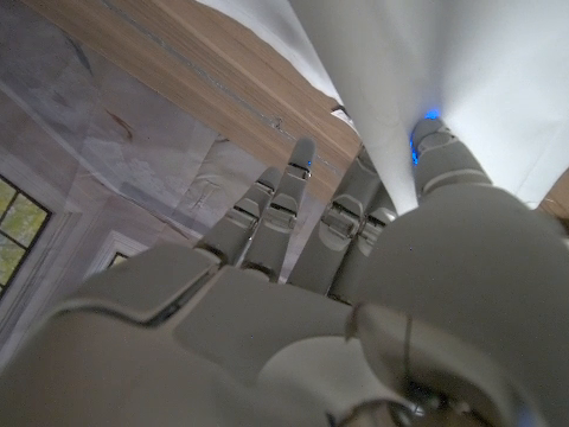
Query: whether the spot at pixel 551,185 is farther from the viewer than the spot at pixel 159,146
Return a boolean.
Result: False
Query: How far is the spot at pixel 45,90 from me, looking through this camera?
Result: 49.7 cm
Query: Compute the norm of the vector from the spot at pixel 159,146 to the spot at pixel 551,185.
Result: 57.8 cm
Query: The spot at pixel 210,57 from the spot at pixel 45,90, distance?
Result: 38.5 cm
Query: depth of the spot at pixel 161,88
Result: 50.0 cm
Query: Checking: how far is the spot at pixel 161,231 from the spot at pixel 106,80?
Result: 26.5 cm
